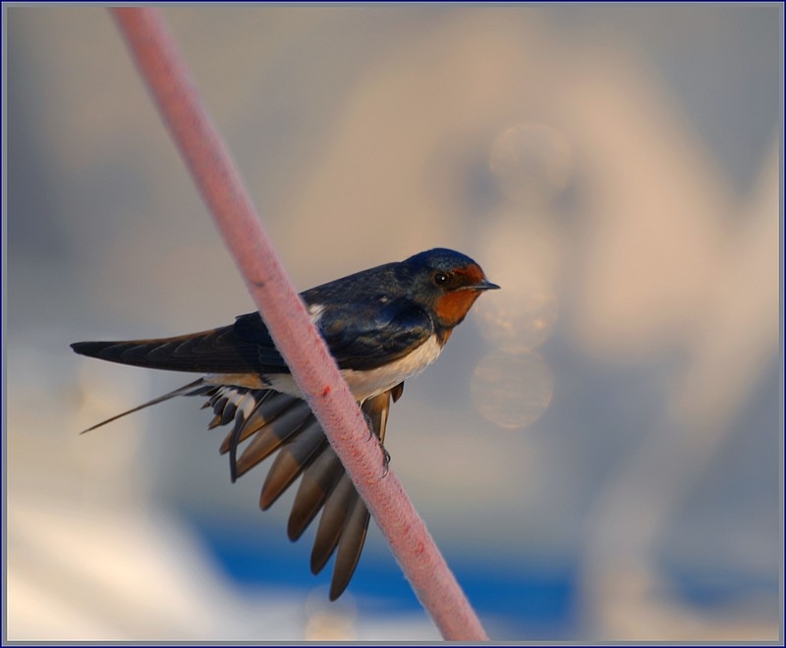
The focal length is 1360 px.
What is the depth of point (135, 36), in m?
0.312
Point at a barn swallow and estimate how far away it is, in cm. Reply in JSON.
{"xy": [274, 405], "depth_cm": 53.7}
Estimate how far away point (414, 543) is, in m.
0.406
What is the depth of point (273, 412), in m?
0.536
